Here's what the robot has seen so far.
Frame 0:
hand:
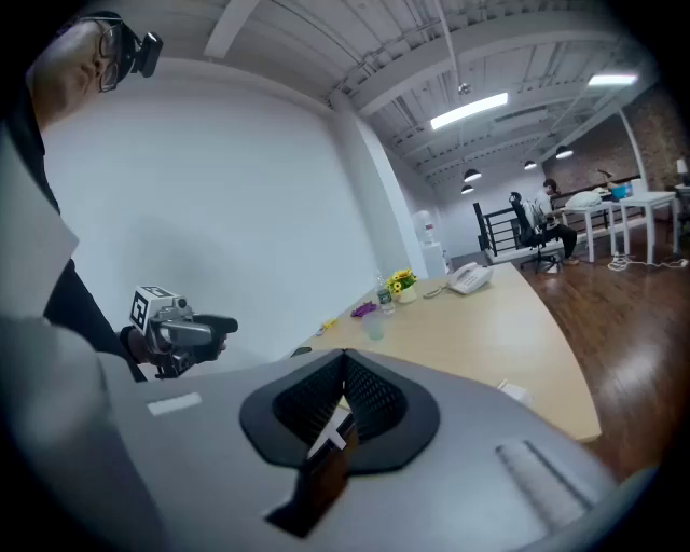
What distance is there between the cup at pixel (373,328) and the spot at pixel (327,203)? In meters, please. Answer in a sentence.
My estimate is 0.94 metres.
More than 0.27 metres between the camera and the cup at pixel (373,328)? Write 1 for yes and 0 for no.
1
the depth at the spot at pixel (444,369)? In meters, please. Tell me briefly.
0.35 metres, roughly.
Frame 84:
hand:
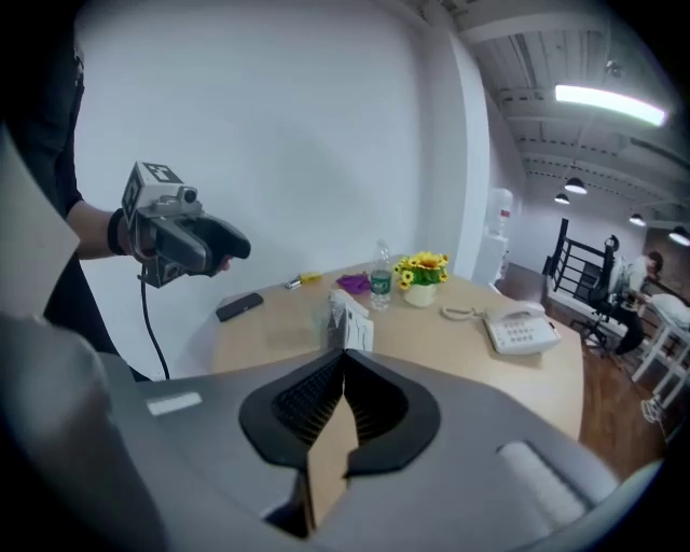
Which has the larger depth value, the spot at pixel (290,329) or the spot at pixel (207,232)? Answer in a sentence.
It's the spot at pixel (290,329).
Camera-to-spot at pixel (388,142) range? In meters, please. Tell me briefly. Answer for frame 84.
Somewhere near 0.72 metres.
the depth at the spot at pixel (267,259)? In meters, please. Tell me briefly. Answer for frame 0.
Roughly 0.75 metres.
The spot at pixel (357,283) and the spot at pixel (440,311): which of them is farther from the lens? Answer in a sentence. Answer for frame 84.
The spot at pixel (357,283) sits farther back.
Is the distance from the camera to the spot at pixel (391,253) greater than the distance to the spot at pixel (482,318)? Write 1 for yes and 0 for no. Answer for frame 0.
1
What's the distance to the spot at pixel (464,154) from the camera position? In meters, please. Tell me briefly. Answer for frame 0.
Estimated at 3.33 metres.
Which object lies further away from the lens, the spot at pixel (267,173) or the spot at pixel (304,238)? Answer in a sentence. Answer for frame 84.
The spot at pixel (304,238), it's more distant.
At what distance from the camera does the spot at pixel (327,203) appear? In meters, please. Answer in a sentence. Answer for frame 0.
It's roughly 1.15 metres from the lens.
